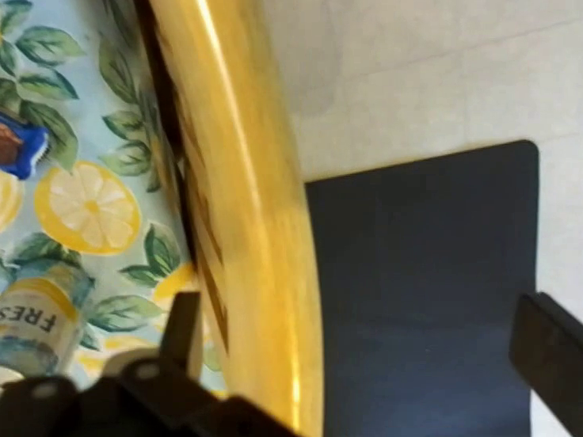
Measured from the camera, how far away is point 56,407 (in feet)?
0.325

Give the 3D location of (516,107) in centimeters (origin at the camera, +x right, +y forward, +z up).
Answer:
(35.5, 95.7, 17.5)

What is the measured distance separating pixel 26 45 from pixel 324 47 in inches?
22.37

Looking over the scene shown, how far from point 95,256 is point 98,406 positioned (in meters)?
0.353

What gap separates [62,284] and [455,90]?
0.711 meters

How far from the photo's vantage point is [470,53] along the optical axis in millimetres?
909

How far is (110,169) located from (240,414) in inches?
13.72

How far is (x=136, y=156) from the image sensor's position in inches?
16.24

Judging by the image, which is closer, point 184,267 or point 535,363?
point 535,363

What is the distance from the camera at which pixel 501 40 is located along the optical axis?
90.6 centimetres

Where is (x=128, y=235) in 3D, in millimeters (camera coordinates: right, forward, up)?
(-125, 436, -13)

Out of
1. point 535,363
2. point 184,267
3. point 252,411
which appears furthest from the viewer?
point 184,267

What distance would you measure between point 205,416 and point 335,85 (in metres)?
0.845

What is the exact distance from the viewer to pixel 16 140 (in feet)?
1.253

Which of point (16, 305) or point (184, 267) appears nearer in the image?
point (16, 305)

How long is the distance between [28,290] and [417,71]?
27.25 inches

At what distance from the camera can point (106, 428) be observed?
107 millimetres

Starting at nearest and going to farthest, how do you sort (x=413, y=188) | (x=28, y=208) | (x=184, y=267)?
(x=28, y=208), (x=184, y=267), (x=413, y=188)

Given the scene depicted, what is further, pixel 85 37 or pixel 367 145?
pixel 367 145

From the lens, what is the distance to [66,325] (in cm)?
38.8

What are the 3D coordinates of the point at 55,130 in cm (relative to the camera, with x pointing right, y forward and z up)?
(-16.5, 39.8, 6.2)

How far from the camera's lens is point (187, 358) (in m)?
0.125

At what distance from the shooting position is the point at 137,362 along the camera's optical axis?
113mm
